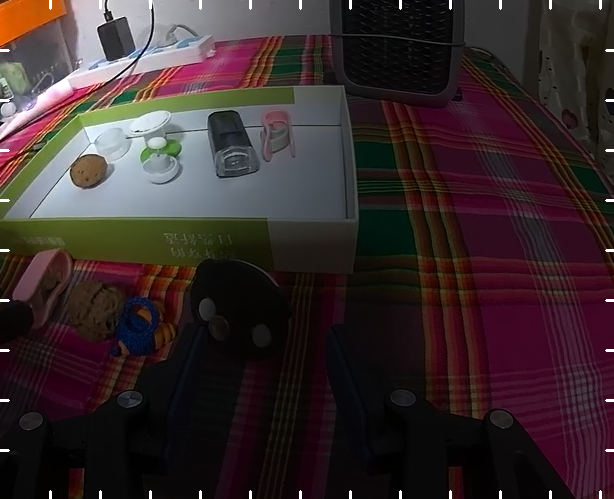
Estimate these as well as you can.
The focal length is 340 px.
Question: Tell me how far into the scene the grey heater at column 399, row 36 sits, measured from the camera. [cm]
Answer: 23.3 centimeters

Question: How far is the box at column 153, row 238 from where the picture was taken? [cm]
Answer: 15.1 centimeters

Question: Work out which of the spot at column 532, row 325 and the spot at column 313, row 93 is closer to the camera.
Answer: the spot at column 532, row 325

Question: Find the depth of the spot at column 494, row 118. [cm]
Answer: 27.8 centimeters

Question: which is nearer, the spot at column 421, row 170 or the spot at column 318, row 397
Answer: the spot at column 318, row 397

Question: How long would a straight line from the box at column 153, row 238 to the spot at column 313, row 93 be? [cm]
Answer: 15.9 centimeters

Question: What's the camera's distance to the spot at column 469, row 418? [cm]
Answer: 7.5 centimeters

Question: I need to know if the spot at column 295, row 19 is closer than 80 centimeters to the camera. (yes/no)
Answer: yes

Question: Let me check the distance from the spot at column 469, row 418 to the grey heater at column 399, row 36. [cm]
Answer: 26.9 centimeters

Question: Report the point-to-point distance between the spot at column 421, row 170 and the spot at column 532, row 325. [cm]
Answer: 12.4 centimeters

